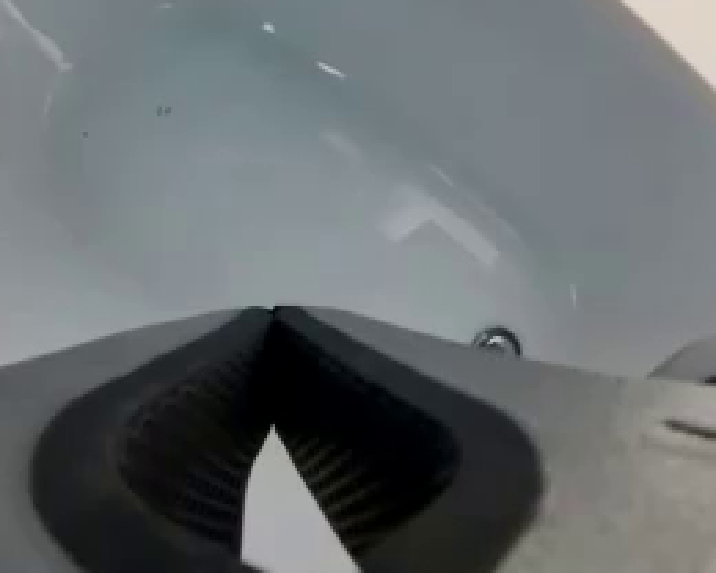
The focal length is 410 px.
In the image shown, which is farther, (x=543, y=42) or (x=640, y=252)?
(x=640, y=252)

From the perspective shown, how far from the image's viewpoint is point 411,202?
0.53 metres

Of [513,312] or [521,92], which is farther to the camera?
[513,312]

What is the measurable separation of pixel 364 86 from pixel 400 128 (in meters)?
0.07

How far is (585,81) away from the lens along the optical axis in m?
0.40

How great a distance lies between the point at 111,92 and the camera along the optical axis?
0.44 meters

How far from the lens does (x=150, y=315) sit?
460 mm

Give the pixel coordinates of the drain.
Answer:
[497,342]

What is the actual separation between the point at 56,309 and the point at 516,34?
1.982ft

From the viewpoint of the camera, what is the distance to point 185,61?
0.46 meters

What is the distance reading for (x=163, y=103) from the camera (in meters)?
0.46

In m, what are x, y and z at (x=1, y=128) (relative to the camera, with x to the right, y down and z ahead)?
(-0.425, -0.155, 0.362)

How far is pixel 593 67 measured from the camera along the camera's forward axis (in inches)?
14.91

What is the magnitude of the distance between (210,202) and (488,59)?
37.2cm

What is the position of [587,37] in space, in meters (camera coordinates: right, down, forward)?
(0.248, -0.228, 0.356)

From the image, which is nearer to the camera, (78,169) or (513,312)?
(78,169)

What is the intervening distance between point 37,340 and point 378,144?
47.8cm

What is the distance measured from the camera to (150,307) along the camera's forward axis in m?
0.46
